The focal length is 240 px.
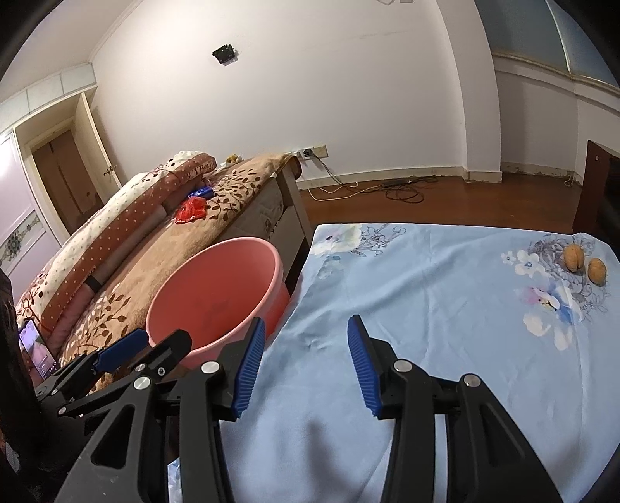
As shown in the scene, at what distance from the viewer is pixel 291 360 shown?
228 millimetres

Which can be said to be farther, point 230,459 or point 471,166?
point 471,166

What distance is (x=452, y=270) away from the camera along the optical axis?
254 millimetres

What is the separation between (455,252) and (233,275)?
1.190ft

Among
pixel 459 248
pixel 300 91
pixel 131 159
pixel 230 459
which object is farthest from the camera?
pixel 131 159

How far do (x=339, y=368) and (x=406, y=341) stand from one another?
0.234ft

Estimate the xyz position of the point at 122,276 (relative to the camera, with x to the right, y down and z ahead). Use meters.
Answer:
(-0.467, 0.034, 0.465)

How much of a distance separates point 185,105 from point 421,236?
217.5cm

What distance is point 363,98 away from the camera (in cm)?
127.8

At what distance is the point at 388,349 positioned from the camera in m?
0.09

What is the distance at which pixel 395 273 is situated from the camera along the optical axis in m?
0.28

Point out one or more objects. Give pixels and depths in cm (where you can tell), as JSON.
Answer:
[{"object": "blue floral tablecloth", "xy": [446, 310], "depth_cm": 22.2}, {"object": "lit phone", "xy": [37, 348]}, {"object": "bucket", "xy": [205, 290], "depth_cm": 41.5}]

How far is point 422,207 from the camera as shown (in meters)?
1.25

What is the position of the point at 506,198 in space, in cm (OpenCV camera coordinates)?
(127.2, -41.4, 109.8)

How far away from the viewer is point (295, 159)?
3.135ft

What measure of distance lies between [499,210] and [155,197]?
5.442ft

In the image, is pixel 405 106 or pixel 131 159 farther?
pixel 131 159

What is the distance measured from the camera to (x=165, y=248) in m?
0.51
